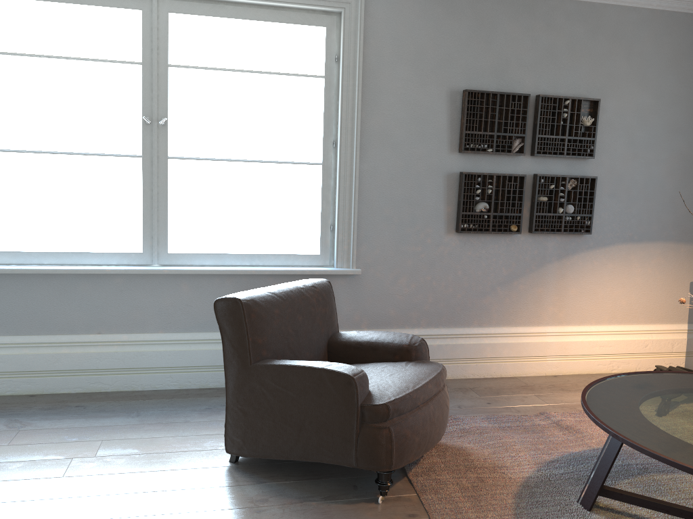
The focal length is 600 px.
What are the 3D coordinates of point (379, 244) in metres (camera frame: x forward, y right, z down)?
(4.04, 0.23, -0.07)

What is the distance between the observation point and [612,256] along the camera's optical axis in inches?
174

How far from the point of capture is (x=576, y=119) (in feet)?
13.8

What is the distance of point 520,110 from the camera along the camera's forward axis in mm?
4082

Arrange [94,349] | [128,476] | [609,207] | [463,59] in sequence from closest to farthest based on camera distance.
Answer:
[128,476]
[94,349]
[463,59]
[609,207]

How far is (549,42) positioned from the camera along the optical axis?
4.14 metres

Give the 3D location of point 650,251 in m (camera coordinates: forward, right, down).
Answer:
(4.48, 2.27, -0.03)

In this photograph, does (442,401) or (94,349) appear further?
(94,349)

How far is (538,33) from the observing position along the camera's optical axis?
412 cm

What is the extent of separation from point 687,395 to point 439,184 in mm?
2082

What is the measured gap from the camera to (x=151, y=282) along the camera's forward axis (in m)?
3.75

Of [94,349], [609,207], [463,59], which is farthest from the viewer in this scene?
[609,207]

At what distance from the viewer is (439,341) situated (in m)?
4.17

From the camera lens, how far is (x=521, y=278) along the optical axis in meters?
4.28

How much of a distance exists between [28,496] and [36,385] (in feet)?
4.38

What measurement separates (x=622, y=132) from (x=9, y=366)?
4357 millimetres

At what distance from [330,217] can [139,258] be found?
4.08 feet

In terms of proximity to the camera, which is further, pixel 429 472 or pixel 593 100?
pixel 593 100

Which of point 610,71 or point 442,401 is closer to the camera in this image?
point 442,401

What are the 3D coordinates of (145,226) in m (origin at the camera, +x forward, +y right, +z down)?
(3.74, -1.25, -0.18)

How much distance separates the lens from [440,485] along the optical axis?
2.62 m

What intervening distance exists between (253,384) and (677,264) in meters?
3.51

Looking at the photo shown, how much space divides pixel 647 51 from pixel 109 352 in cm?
421
